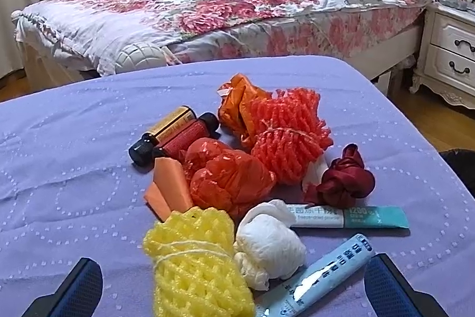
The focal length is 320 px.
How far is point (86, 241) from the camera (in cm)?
20.7
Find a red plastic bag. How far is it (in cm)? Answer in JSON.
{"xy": [228, 177], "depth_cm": 19.8}
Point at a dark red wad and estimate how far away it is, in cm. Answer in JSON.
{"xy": [347, 177], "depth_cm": 19.2}
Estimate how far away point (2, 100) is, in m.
2.02
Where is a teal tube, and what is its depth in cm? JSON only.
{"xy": [349, 215], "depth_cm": 20.2}
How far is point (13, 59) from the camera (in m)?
2.16
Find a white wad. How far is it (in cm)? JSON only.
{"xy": [270, 247], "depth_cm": 16.2}
